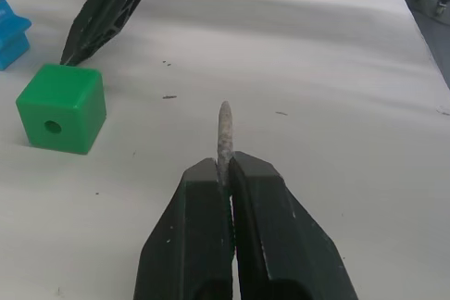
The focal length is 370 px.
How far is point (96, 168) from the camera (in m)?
0.17
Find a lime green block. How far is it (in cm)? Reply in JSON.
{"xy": [60, 105], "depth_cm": 15.3}
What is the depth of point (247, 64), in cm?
23.6
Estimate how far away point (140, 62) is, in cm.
23.2
